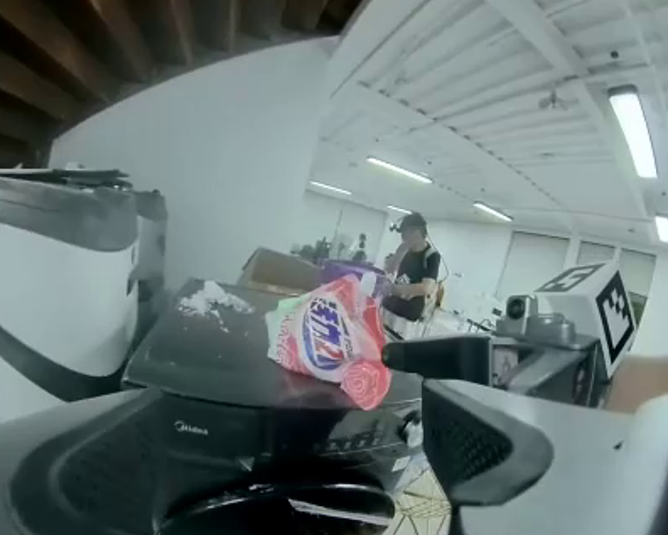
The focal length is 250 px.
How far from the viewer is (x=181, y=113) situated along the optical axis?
121.8 centimetres

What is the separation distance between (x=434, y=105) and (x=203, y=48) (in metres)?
2.19

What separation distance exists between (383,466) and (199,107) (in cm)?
183.1

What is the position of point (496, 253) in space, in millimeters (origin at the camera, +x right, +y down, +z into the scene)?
(3471, -278, 5080)

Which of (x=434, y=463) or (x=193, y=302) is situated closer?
(x=434, y=463)

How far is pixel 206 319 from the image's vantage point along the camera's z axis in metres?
0.49

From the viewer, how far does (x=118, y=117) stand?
3.459 feet

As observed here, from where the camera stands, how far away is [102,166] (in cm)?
108.2

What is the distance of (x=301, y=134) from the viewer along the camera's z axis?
5.312ft

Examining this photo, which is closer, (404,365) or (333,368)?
(404,365)

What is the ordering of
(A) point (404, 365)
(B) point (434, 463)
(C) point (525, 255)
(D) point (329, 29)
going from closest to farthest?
(B) point (434, 463)
(A) point (404, 365)
(D) point (329, 29)
(C) point (525, 255)

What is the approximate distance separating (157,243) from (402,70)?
2.31 m

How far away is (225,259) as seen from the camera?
158.1cm

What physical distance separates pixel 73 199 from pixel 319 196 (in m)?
4.90

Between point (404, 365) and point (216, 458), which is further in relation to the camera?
point (216, 458)

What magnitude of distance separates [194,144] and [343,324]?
58.85 inches

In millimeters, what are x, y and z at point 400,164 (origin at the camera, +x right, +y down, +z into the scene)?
(1113, -1669, 3992)

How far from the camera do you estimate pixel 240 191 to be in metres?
1.52

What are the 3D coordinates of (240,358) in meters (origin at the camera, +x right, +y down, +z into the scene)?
(-0.154, 0.155, 0.394)

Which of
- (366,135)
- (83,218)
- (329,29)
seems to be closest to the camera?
(83,218)

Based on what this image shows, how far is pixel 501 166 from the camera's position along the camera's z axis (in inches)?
122.42

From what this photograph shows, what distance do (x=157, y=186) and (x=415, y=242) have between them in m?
1.82

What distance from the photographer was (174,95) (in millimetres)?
1166
